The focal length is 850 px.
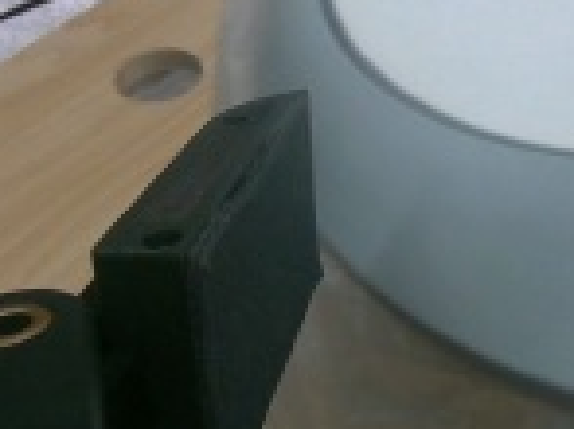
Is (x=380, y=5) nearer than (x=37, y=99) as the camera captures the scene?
Yes

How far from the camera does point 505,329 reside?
10.7 cm

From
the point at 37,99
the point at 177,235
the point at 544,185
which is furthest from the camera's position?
the point at 37,99

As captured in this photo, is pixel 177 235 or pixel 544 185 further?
pixel 544 185

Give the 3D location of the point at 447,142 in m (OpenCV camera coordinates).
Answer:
(0.023, -0.010, 0.120)

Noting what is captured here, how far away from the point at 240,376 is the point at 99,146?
42.2cm

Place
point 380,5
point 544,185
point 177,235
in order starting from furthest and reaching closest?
point 380,5, point 544,185, point 177,235

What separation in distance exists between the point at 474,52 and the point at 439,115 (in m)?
0.015

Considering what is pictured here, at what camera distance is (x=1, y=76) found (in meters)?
0.539

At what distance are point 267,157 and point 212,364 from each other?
2.2 centimetres

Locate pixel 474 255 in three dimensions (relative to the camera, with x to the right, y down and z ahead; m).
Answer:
(0.025, 0.006, 0.111)

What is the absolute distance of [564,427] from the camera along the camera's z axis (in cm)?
10.7

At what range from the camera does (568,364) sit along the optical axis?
10.3cm

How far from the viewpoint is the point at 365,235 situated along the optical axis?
10.5 cm

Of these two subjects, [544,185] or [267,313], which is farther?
[544,185]

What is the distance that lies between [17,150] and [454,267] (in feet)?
1.376

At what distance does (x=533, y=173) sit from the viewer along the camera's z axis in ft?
0.375

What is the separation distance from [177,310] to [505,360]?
0.161ft

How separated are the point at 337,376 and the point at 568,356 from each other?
0.038 m

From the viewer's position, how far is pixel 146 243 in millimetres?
76

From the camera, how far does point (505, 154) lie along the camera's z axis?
11.7cm

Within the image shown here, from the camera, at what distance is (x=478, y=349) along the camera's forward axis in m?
0.107

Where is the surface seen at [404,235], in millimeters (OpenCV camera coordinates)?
(16, 3, 112)
